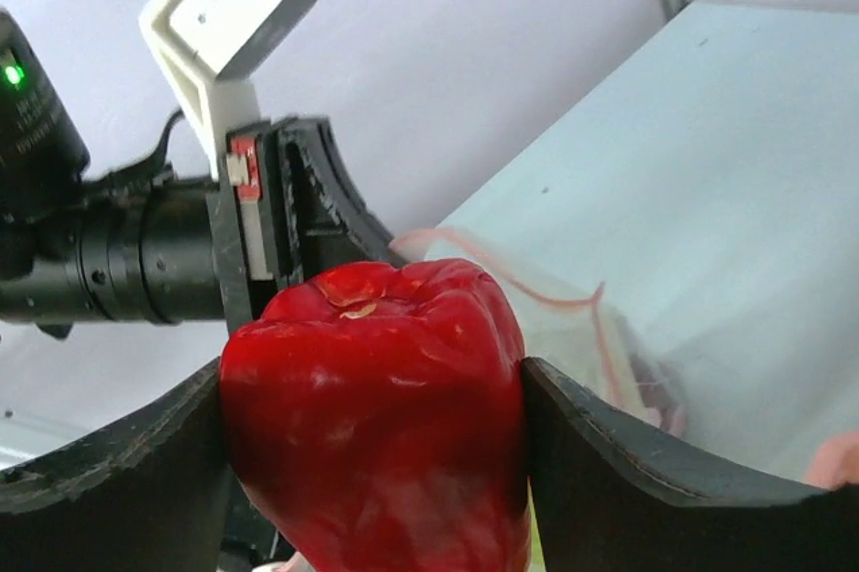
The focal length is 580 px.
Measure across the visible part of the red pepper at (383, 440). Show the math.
Actual size ≈ 6.2 cm
Opposite edges: (227, 446), (524, 435)
Size in the image = √((524 − 227)² + (446 − 435)²) = 297 px
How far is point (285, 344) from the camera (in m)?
0.114
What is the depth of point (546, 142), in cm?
72.4
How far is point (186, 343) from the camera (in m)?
0.754
